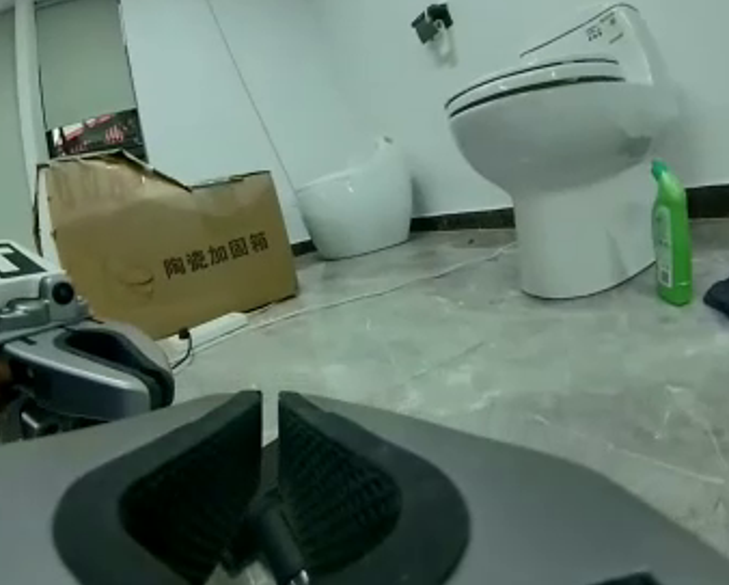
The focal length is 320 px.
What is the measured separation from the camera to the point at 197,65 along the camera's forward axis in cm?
177.5

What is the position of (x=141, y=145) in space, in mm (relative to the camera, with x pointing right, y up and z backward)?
(-1592, 1052, -1837)

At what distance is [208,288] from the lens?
3.268ft

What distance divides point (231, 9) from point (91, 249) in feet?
7.578

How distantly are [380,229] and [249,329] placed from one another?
107.3cm

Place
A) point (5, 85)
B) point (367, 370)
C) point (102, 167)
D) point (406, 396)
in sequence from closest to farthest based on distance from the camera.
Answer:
1. point (406, 396)
2. point (367, 370)
3. point (102, 167)
4. point (5, 85)

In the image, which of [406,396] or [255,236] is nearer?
[406,396]

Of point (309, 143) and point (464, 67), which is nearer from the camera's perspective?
point (464, 67)

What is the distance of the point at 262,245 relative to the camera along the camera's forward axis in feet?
3.545

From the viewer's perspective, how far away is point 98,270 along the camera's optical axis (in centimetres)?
80.7

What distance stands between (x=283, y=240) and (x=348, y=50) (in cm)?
180.5

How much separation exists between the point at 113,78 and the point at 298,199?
1.818 m

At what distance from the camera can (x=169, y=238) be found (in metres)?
0.909

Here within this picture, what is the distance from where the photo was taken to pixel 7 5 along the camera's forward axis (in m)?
0.918

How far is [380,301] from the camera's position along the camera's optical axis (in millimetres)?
978

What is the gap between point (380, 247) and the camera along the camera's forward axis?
1.830 m

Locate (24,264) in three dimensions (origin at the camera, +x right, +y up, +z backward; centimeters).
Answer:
(-26.5, 1.0, -17.0)
